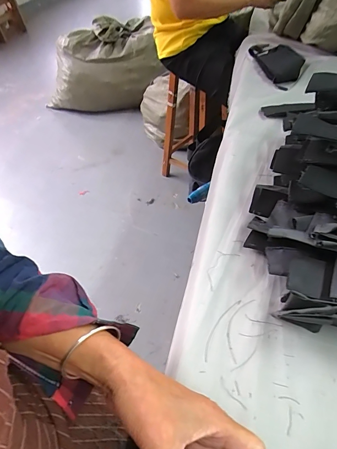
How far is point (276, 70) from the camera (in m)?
0.848
